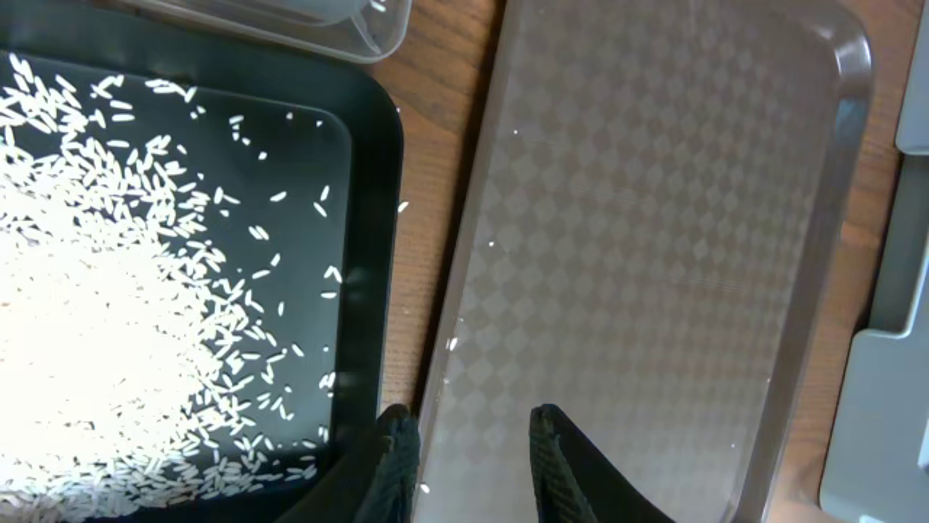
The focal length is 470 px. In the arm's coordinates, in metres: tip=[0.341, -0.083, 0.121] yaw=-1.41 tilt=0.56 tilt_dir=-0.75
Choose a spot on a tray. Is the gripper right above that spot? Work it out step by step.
Tray: at (675, 116)
Where the gripper would land: (337, 304)
Gap right in the image ≈ 0.197 m
Gap up in the image ≈ 0.098 m
Image right, in the arm's axes = (cos(yaw), sin(yaw)) = (cos(-1.41), sin(-1.41)) = (0.160, -0.987)
Image up, in the arm's axes = (-sin(yaw), cos(yaw)) = (0.987, 0.160)
Move = gap right · image right + gap up · image up = 0.197 · (0.160, -0.987) + 0.098 · (0.987, 0.160) = (0.128, -0.179) m
Goal = tip + move = (0.341, -0.083) + (0.128, -0.179) = (0.469, -0.262) m
Length of the move = √(0.128² + (-0.179)²) = 0.220 m
Lined up (within 0.02 m)? 0.220 ≥ 0.02, so no
